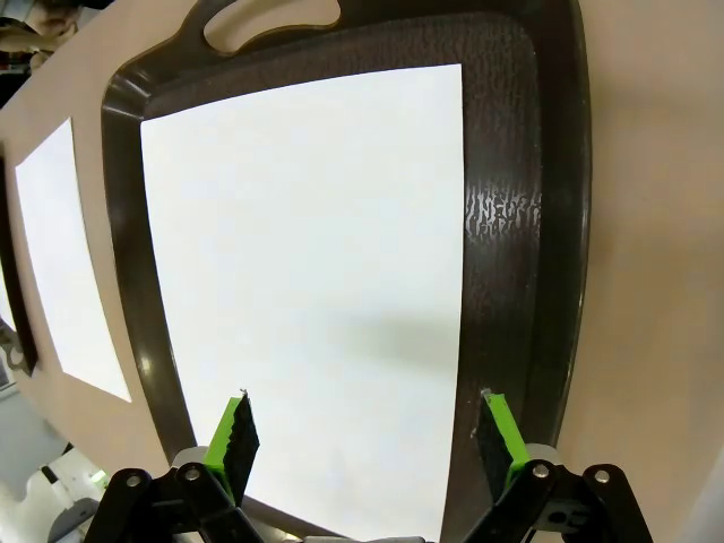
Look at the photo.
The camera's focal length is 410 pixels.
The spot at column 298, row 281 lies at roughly 213 mm from the camera.
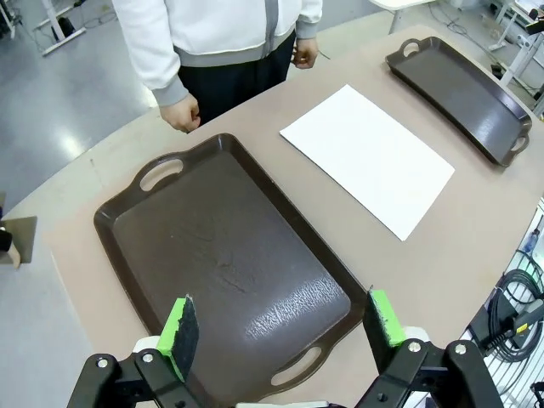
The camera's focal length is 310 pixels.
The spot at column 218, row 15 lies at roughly 523 mm from the camera.
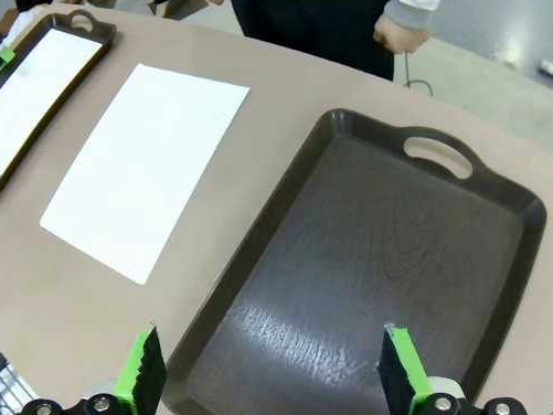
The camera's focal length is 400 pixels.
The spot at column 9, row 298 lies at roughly 480 mm from the camera.
